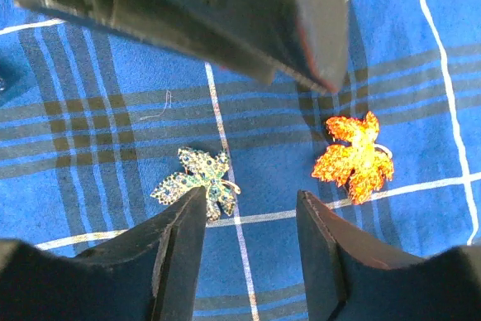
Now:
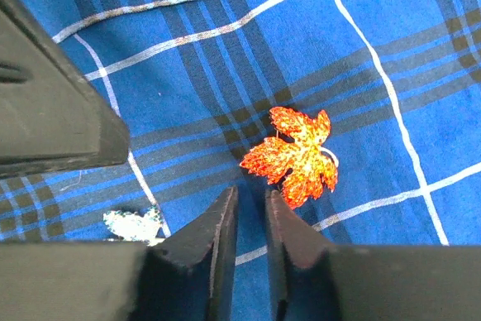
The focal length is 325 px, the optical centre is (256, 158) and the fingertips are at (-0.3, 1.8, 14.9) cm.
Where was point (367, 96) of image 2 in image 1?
[428, 91]
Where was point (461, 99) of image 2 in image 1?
out of view
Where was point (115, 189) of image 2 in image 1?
[192, 128]
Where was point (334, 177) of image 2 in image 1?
[390, 167]
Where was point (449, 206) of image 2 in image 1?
out of view
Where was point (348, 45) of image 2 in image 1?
[423, 43]
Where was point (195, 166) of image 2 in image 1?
[271, 122]
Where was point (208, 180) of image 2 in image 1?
[280, 137]
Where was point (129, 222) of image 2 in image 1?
[200, 161]
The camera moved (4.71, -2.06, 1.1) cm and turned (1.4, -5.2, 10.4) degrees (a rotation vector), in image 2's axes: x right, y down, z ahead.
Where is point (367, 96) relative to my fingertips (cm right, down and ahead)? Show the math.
Same point in image 1: (428, 91)
Lens distortion: small
Without the rotation = (428, 91) rotated by (-1.4, 5.2, -10.4) degrees = (451, 62)
Parallax in x = 451 - 367 = 84 px
Pixels from centre = 451 - 256 = 195 px
Depth = (focal length * move right - pixels from centre * move ahead) / parallax = (325 * 4.71 - 195 * 1.1) / 84 = (1530.75 - 214.5) / 84 = 1316.25 / 84 = 15.7 cm
Right of the camera = (x - centre x) * depth / focal length = (367 - 256) * 15.7 / 325 = 5.4 cm
Down from the camera = (y - centre y) * depth / focal length = (96 - 158) * 15.7 / 325 = -3.0 cm
From the fingertips = (right, down, depth) - fingertips = (5.4, -3.0, 15.7) - (-0.3, 1.8, 14.9) = (5.7, -4.8, 0.8) cm
Would closing now pinch that exact spot? no
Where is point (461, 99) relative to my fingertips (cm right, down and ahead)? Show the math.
Same point in image 1: out of view, so can't triangulate
Depth by eye ~ 14.9 cm
Right of the camera = (x - centre x) * depth / focal length = (461 - 256) * 14.9 / 325 = 9.4 cm
Down from the camera = (y - centre y) * depth / focal length = (99 - 158) * 14.9 / 325 = -2.7 cm
From the fingertips = (right, down, depth) - fingertips = (9.4, -2.7, 14.9) - (-0.3, 1.8, 14.9) = (9.7, -4.5, 0.0) cm
Would closing now pinch that exact spot? no
